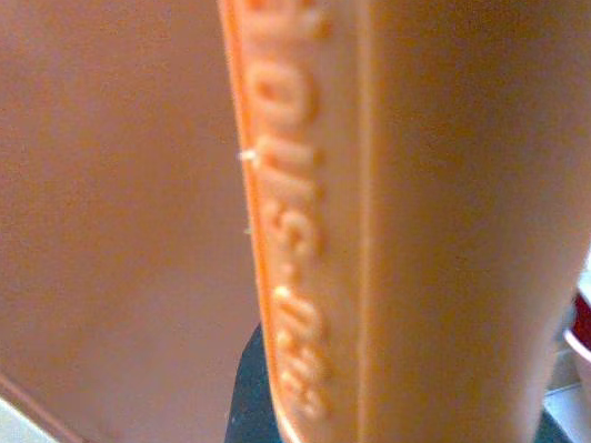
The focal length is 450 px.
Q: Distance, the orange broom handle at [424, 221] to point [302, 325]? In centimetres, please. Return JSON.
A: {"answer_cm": 2.4}
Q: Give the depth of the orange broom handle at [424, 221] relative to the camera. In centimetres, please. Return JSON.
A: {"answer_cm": 4.7}
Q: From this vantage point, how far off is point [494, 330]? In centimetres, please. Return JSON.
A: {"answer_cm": 5.3}
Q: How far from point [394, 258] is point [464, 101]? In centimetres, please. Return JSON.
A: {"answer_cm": 1.8}
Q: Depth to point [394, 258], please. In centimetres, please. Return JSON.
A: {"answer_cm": 5.0}
